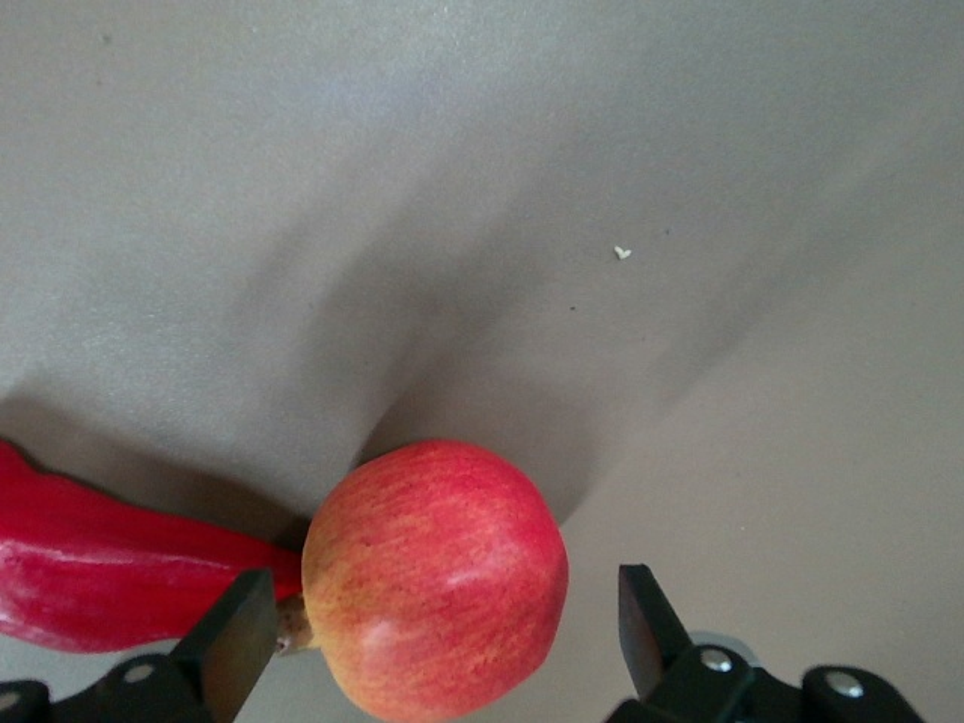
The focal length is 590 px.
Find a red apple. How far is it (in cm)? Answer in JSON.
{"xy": [437, 565], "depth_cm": 14.9}
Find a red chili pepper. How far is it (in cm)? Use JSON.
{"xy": [101, 573], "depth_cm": 16.4}
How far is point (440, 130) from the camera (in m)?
0.165
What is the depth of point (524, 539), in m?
0.159
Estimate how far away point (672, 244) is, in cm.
18.8
